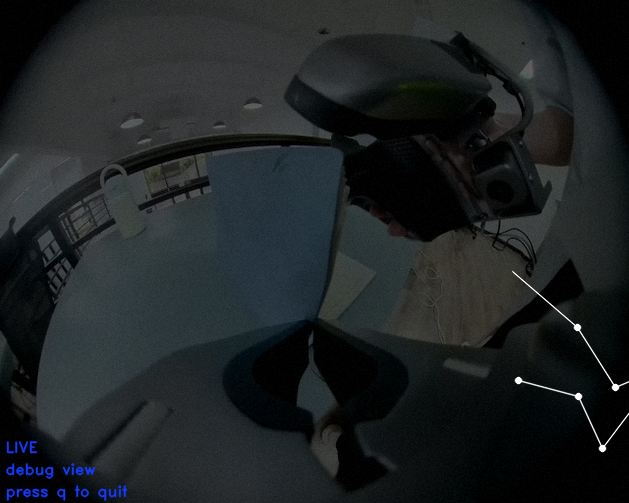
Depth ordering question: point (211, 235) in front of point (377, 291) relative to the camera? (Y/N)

N

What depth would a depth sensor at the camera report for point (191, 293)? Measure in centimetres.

~16.3 cm

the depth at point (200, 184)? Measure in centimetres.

~64.8 cm

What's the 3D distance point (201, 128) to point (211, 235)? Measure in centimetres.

~659.4 cm

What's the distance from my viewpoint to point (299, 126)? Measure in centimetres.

~376.1 cm

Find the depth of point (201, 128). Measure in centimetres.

~370.6 cm

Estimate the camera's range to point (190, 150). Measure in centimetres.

~51.5 cm

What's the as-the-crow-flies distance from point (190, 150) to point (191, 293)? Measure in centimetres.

~75.8 cm

